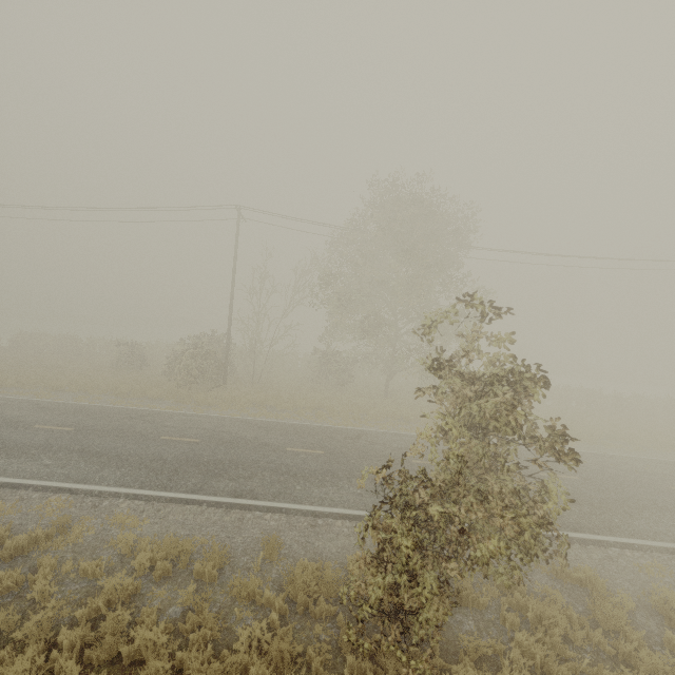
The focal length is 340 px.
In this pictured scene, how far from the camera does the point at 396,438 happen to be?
15883 millimetres

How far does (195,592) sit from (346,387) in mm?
19455

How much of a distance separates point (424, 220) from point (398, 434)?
1204 centimetres

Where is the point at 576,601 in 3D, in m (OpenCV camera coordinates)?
(5.25, 5.80, 7.41)

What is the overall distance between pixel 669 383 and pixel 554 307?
59.0ft

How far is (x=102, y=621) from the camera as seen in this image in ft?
18.1

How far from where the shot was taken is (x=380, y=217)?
69.4 ft

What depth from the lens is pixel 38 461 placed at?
10.8 metres

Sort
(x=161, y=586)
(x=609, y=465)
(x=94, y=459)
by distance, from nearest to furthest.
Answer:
(x=161, y=586)
(x=94, y=459)
(x=609, y=465)

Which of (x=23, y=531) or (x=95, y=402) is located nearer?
(x=23, y=531)

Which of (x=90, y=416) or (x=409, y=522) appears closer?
(x=409, y=522)

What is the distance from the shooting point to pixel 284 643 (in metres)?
5.37

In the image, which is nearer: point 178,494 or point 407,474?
point 407,474

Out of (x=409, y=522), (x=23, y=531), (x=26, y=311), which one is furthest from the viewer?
(x=26, y=311)

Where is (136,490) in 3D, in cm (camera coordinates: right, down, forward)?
(-583, 445, 979)

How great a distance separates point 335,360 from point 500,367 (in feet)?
61.3

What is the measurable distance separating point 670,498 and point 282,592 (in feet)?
46.4

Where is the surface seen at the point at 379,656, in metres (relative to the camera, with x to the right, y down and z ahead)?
(0.70, 5.39, 5.70)

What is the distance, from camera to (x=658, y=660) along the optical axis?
5.64 meters

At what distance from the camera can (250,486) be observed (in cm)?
1049

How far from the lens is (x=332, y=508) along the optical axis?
9.79 metres
